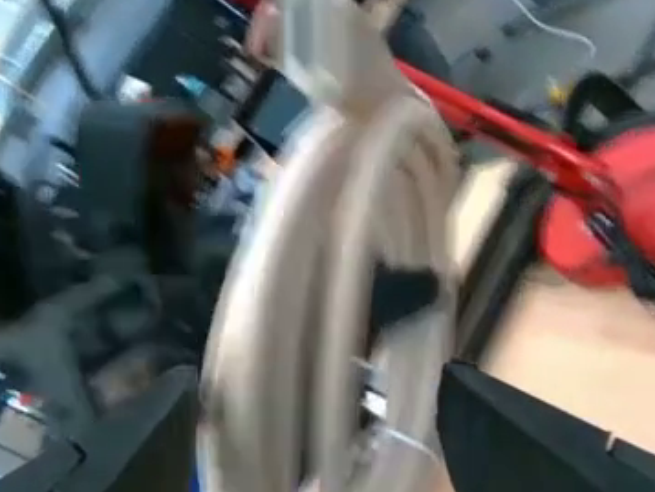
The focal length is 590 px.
Measured from the fingertips, the beige coil @ (337,300) is 1.7 centimeters away.
